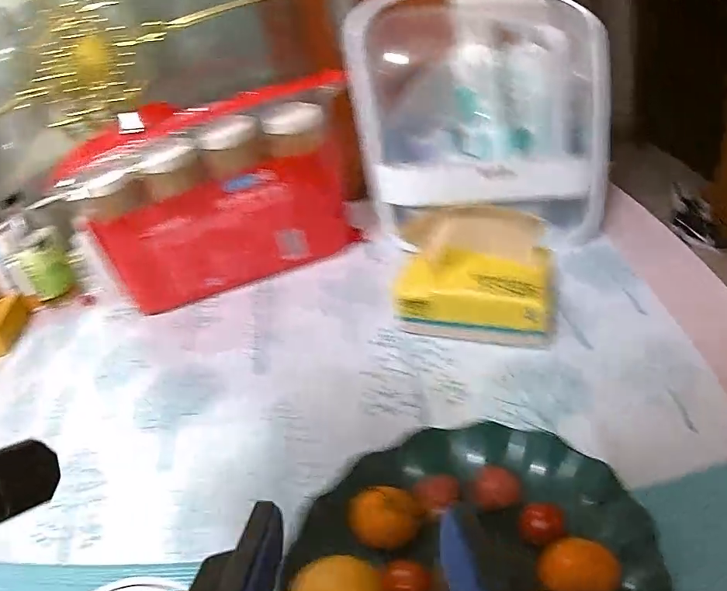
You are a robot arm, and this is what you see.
What's the 3D distance pixel x=304, y=58 to pixel x=702, y=71 in inches?
=> About 99.5 inches
depth of pixel x=457, y=28
Answer in inches.
=> About 18.9 inches
Report the depth value at pixel x=383, y=500. Answer in inches.
=> About 10.4 inches
